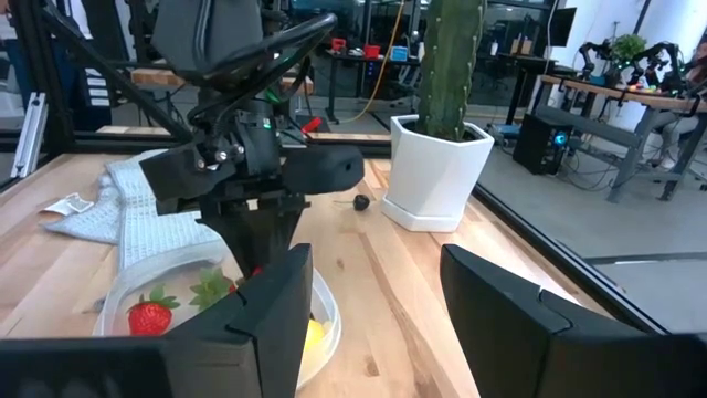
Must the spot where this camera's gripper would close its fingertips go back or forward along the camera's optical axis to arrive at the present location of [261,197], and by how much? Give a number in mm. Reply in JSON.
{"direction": "forward", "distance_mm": 156}

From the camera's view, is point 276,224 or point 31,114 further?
point 31,114

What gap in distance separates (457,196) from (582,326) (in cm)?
42.1

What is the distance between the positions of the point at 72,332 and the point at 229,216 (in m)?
0.172

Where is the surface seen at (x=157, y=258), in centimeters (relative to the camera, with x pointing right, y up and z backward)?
(-18.7, -5.9, -34.4)

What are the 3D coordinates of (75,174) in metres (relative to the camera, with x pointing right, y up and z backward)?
(-0.423, 0.034, -0.544)

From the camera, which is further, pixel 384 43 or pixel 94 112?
pixel 384 43

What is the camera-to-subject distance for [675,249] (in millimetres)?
2199

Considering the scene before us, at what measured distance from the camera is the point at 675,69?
2640 mm

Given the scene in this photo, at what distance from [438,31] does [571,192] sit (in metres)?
2.905

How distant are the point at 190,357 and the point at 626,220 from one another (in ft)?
10.200

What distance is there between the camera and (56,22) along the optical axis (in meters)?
0.564

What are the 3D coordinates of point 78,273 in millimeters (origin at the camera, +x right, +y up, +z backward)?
(-271, -77, -354)

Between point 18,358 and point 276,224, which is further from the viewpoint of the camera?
point 276,224

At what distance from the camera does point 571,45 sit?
356.0 centimetres

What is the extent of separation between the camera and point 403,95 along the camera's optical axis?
4008 mm

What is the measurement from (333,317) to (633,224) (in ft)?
9.477

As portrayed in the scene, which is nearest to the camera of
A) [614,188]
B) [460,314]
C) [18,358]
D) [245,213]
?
[18,358]

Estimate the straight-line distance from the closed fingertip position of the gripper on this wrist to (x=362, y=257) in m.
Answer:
0.320

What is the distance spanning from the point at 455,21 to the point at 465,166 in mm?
167

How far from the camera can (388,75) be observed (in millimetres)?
3849

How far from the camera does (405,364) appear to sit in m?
0.298

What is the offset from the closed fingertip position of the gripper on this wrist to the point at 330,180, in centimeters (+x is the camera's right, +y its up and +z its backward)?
(-2.5, 2.9, -13.6)

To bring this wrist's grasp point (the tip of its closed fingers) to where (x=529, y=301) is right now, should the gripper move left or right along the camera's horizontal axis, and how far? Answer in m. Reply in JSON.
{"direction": "right", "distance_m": 0.025}

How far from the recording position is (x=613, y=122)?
3.044 m

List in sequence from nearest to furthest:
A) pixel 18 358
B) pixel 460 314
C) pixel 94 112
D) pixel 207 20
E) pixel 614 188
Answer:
pixel 18 358, pixel 460 314, pixel 207 20, pixel 94 112, pixel 614 188

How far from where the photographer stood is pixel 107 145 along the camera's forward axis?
632 mm
